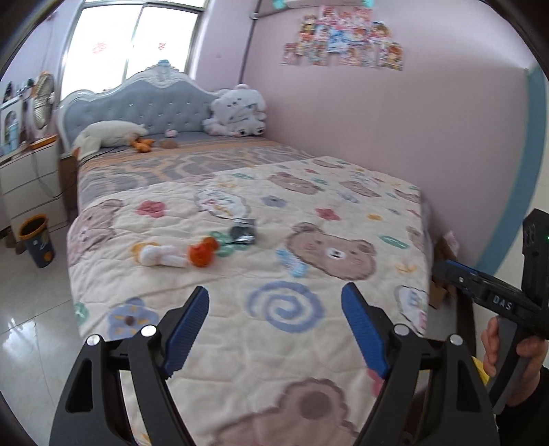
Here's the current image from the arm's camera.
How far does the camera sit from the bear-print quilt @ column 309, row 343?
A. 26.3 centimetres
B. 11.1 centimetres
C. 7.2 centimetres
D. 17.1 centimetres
A

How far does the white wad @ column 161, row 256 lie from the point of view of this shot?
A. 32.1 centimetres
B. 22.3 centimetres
A

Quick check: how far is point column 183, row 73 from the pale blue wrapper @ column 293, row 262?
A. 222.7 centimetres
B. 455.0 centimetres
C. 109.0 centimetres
A

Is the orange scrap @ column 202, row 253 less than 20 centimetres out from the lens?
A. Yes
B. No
B

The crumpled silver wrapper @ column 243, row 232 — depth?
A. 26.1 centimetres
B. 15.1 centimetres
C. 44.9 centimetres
C

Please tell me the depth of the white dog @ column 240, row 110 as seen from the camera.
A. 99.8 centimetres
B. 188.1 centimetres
B

